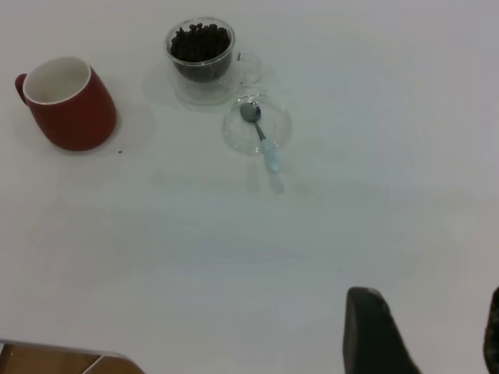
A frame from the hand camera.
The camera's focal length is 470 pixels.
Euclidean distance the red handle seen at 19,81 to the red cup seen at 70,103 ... 9.1 centimetres
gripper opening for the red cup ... 8.9 centimetres
